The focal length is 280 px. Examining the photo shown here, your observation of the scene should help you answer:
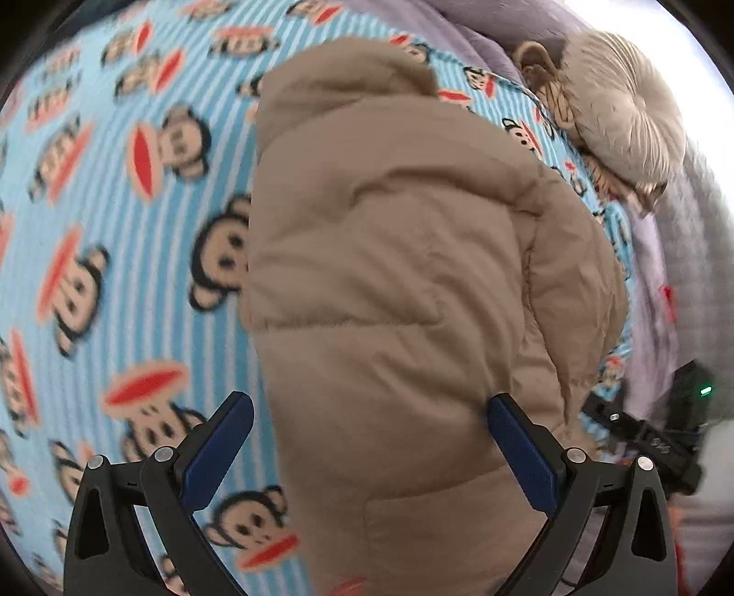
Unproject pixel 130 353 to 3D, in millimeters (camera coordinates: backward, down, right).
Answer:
(-112, 23, -129)

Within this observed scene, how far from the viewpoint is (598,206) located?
0.394 meters

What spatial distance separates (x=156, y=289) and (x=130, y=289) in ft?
0.057

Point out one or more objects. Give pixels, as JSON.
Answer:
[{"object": "fluffy beige plush toy", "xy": [619, 114]}, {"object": "tan puffy jacket", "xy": [390, 252]}]

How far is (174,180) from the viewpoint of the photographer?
0.133 metres

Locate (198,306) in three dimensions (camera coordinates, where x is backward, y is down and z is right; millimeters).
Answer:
(-136, -2, -93)

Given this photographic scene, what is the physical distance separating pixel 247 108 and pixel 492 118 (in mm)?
336

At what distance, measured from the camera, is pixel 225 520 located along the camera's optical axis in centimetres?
11.9

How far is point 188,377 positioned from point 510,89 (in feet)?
1.869

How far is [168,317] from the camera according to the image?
0.126 metres

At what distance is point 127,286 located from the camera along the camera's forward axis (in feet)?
0.375

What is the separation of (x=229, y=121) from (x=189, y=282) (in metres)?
0.122

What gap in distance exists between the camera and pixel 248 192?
0.511 ft

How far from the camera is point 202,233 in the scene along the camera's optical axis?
0.460 feet

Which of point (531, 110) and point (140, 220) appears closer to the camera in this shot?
point (140, 220)

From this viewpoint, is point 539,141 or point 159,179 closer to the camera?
point 159,179

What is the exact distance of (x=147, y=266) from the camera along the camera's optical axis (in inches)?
4.78

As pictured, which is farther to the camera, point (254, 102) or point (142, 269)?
point (254, 102)
